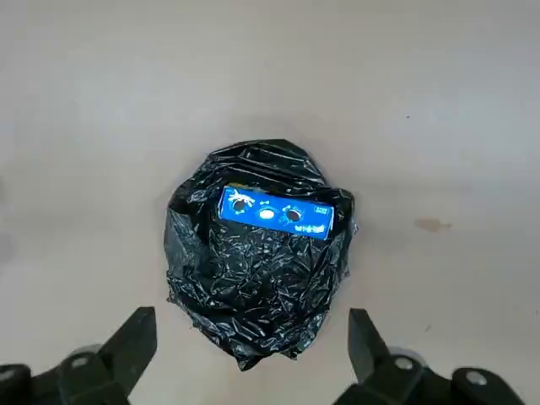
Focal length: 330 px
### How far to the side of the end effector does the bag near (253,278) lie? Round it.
Looks like 0.03 meters left.

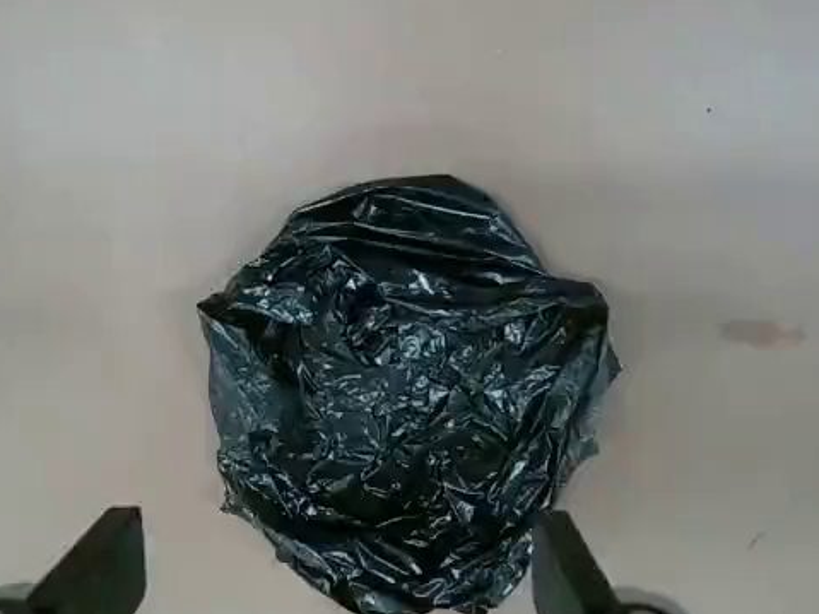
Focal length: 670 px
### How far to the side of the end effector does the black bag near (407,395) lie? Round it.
Looks like 0.03 meters right.

